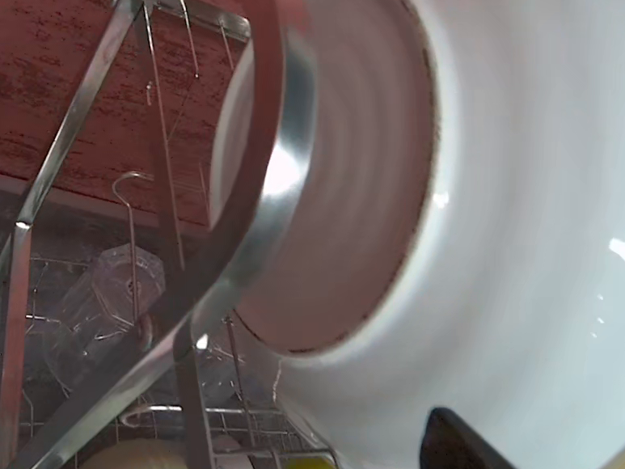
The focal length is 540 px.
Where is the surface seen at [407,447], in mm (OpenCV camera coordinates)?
(22, 52, 171)

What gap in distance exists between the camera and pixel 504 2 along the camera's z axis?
146mm

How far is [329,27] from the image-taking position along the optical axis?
184 mm

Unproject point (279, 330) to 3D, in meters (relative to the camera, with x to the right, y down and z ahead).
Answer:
(-0.013, 0.029, 0.192)

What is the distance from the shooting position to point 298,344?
0.18 metres

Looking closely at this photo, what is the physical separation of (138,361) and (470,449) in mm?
99

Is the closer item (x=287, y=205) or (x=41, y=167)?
(x=287, y=205)

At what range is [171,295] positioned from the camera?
153 millimetres

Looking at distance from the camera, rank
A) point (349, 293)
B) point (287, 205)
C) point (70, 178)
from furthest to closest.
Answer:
1. point (70, 178)
2. point (349, 293)
3. point (287, 205)

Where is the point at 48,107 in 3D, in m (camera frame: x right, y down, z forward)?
(-0.256, -0.112, 0.481)

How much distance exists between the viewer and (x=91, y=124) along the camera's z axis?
0.52m

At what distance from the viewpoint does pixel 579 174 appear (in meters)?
0.14

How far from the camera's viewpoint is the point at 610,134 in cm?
13.6

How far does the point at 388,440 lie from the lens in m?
0.17

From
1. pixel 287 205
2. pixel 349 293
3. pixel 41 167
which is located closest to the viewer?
pixel 287 205

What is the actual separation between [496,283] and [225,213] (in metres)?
0.06

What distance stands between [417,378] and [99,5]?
0.38m

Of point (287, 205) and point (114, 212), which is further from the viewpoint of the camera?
point (114, 212)

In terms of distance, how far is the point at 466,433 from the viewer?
10.0 cm

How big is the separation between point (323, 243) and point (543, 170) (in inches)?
2.57

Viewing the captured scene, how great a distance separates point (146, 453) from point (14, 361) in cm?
9.7

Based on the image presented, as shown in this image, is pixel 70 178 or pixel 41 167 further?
pixel 70 178

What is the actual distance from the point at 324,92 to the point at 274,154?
63 mm
